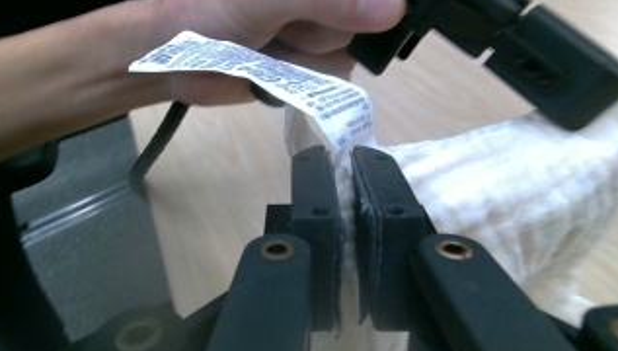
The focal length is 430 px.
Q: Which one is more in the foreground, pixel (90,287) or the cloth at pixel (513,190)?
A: the cloth at pixel (513,190)
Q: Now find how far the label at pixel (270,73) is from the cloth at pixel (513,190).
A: 0.075 m
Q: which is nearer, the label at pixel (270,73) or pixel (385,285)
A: pixel (385,285)
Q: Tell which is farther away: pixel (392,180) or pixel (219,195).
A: pixel (219,195)
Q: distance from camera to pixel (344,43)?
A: 0.176 m
